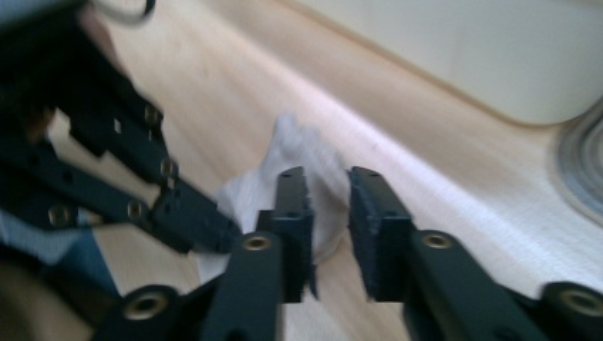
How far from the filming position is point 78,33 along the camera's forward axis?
10.4 centimetres

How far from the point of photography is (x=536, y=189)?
0.468 feet

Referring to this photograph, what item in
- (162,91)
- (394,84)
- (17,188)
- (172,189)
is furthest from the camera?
(162,91)

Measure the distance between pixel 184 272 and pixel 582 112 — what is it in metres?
0.212

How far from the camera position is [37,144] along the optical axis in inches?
3.88

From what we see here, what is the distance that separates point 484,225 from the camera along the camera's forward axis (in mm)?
142

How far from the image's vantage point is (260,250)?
0.215ft

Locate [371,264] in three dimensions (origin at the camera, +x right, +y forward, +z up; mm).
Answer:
(17, 75, -23)

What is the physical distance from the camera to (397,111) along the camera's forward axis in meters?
0.179

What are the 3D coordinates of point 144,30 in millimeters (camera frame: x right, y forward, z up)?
(-144, 282, 128)

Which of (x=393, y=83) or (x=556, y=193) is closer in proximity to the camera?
(x=556, y=193)

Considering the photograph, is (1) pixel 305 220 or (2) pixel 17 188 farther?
(2) pixel 17 188

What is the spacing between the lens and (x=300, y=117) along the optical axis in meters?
0.195

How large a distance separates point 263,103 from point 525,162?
0.499 feet

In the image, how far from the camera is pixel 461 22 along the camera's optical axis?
5.18 inches

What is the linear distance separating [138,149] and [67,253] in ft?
0.811

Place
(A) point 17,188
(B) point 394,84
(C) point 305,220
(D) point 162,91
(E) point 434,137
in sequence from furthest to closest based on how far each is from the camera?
(D) point 162,91 → (B) point 394,84 → (E) point 434,137 → (A) point 17,188 → (C) point 305,220

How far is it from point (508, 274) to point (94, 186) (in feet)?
0.546

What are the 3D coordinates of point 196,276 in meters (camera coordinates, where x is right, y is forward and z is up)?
(-0.056, 0.165, -0.057)

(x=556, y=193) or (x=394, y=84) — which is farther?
(x=394, y=84)

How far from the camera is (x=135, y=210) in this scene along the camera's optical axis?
0.114m

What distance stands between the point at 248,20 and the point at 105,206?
199mm

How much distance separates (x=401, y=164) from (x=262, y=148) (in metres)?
0.083
